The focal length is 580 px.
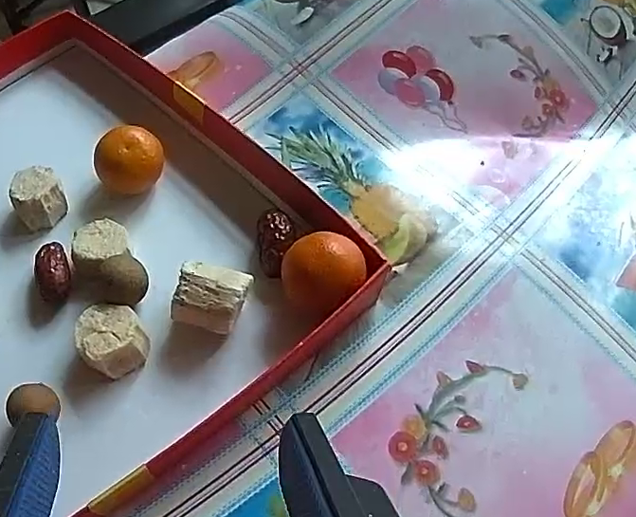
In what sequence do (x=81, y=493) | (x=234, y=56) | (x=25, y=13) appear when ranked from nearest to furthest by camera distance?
(x=81, y=493) < (x=234, y=56) < (x=25, y=13)

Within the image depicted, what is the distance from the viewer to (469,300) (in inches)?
10.37

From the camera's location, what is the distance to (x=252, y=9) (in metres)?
0.34

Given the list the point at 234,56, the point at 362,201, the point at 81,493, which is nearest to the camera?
the point at 81,493

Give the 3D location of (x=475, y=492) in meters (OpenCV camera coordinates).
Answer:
(0.067, 0.090, 0.214)

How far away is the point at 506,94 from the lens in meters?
0.33

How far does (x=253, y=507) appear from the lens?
0.679 feet

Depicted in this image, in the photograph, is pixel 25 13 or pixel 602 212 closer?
pixel 602 212

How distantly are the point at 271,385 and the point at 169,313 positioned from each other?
0.186 feet

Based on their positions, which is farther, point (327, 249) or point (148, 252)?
point (148, 252)

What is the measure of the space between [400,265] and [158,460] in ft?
0.47

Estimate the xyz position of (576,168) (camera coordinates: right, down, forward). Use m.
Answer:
(0.153, -0.051, 0.314)

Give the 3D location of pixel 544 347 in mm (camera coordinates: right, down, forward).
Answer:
(105, 38, 250)

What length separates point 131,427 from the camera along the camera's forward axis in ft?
0.71

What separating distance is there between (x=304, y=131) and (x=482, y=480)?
0.653 ft

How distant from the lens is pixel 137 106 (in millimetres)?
311

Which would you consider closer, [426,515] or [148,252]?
[426,515]

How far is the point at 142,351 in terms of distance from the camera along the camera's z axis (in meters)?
0.22

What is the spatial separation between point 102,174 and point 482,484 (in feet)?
0.71

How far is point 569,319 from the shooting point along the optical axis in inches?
10.20

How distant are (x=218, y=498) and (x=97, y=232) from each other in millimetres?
127

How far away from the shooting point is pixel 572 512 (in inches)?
8.23

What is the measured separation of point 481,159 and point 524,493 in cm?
17.6
